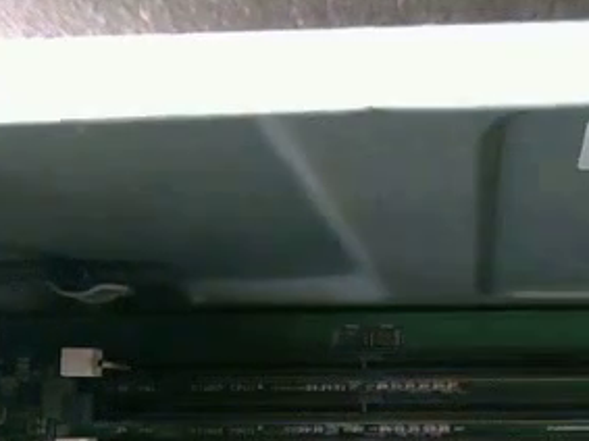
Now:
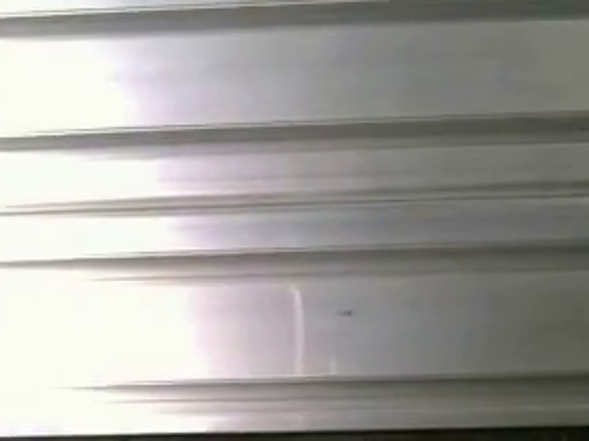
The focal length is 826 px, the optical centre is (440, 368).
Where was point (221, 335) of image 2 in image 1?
out of view
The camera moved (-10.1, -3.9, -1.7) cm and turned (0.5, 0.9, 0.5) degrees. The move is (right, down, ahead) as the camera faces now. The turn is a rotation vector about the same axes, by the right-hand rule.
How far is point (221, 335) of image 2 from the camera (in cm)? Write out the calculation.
Match in image 1: out of view, so can't triangulate
Depth by eye: about 25.6 cm
